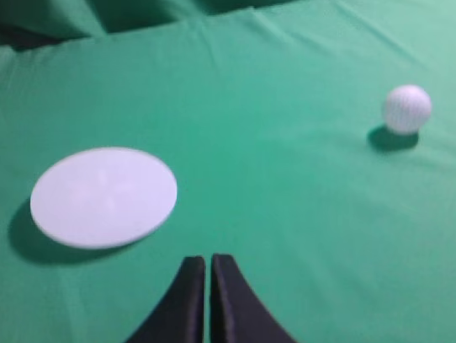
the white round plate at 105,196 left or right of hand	left
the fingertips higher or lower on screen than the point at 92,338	higher
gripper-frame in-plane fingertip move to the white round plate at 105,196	left by 8.4cm, down by 6.5cm
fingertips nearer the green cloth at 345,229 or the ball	the green cloth
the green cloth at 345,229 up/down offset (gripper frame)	down by 6.8cm
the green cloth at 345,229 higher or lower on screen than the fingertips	higher
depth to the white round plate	34.3cm
